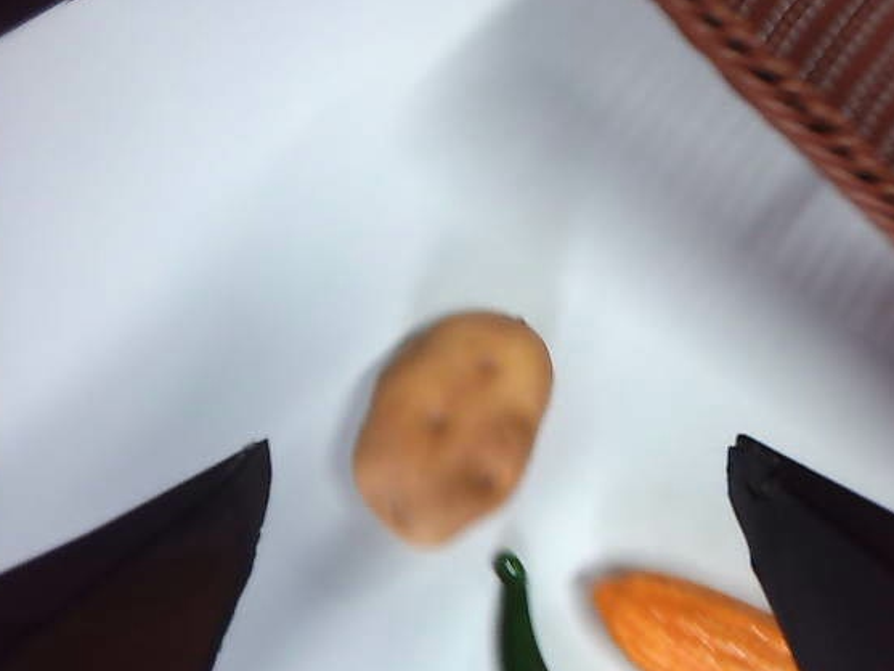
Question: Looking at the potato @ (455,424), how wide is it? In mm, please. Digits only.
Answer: 64

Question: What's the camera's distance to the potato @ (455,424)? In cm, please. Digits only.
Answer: 25.9

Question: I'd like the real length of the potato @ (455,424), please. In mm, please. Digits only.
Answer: 90

